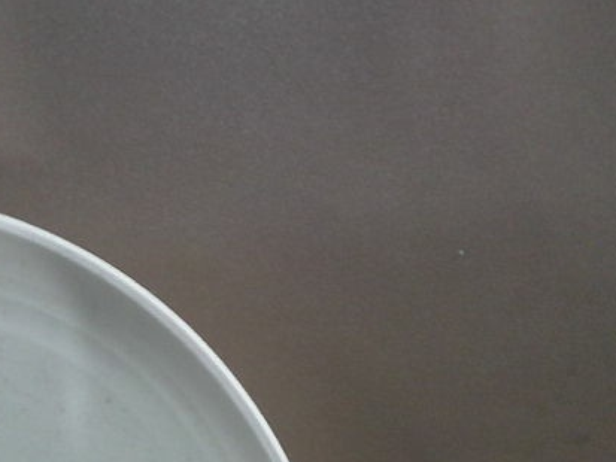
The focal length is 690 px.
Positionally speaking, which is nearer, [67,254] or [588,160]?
[67,254]

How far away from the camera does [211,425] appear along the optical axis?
0.511 feet

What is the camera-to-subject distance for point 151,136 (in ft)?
0.556

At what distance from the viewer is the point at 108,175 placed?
0.169 m

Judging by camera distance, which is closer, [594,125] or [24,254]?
[24,254]

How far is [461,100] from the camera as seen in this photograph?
174 mm

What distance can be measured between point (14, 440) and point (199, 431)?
4.6 centimetres

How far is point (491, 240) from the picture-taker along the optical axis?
0.173m

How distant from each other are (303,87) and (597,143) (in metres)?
0.074

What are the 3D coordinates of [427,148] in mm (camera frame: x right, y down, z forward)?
(29, -20, 173)

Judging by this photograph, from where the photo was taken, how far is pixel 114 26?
17.0 centimetres

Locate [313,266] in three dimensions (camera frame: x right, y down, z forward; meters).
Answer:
(0.001, 0.009, 0.170)

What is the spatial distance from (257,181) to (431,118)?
4.6cm

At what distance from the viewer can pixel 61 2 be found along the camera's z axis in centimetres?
17.0

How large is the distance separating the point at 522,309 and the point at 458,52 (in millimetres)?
65

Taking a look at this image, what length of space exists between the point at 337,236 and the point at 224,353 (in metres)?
0.040

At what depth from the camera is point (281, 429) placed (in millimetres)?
168

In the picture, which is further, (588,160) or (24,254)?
(588,160)

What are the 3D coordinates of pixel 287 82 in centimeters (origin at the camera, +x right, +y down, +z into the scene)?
(-0.5, -3.7, 17.2)

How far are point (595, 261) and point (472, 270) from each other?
1.21 inches

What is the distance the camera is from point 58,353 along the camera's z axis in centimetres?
16.0
